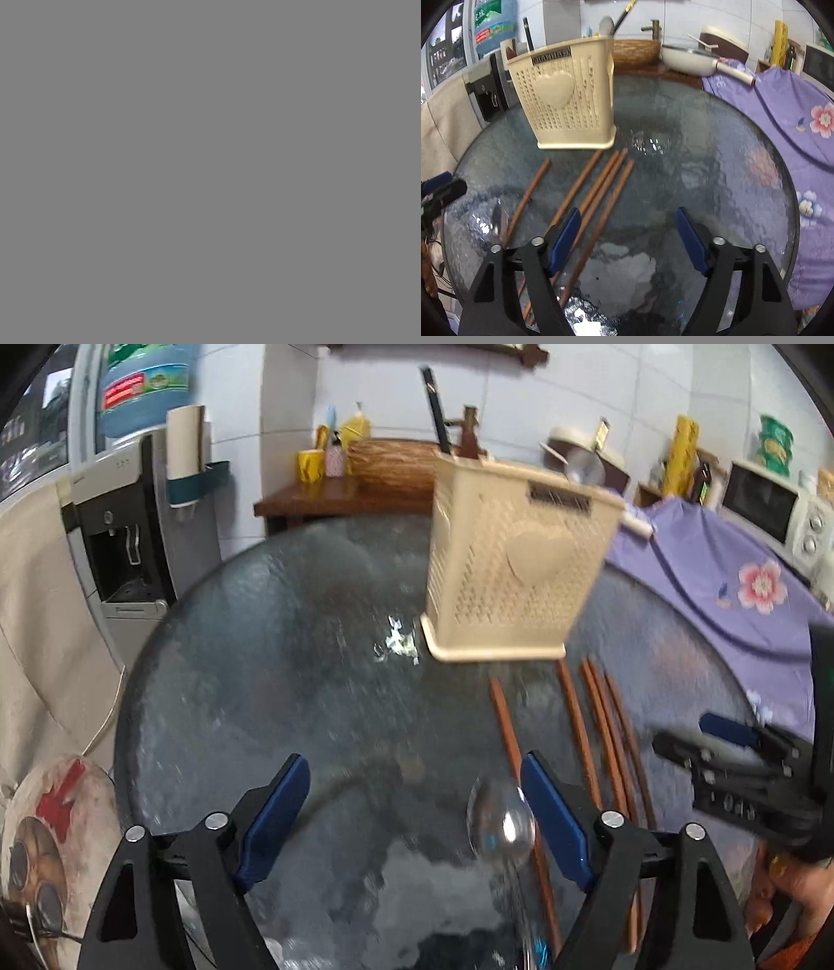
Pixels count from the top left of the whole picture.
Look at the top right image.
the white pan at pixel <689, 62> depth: 513 mm
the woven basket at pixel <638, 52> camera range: 576 mm
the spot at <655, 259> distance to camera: 129 mm
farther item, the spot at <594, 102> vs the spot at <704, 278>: the spot at <594, 102>
